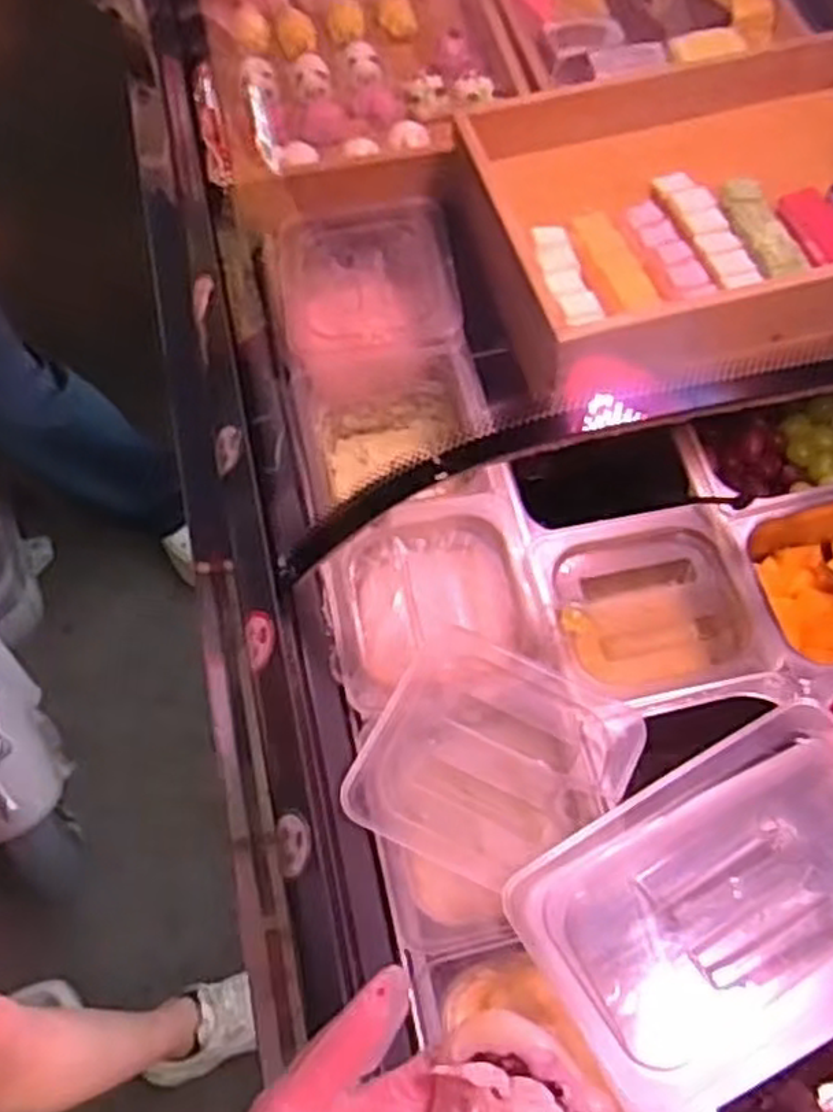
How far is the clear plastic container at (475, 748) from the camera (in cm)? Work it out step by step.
Opposite edges: (387, 700), (610, 810)
True span ≈ 18.0 cm
Span in the image = sqrt((610 - 387)^2 + (810 - 700)^2) = 249 px
Focal length ≈ 930 px
Distance = focal length * true span / span in the image = 930 * 18.0 / 249 = 67.2 cm
